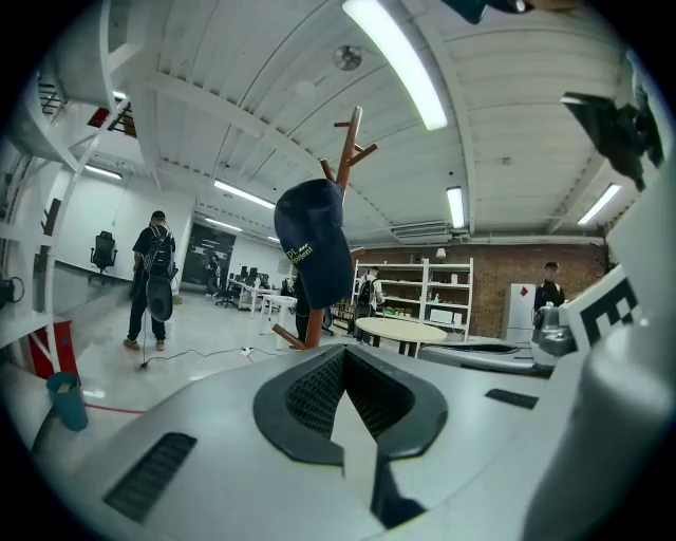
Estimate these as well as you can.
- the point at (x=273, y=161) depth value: 2.03 meters
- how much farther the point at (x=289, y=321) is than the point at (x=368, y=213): 0.56 meters
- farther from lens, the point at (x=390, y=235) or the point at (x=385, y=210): the point at (x=390, y=235)
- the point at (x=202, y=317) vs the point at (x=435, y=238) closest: the point at (x=202, y=317)
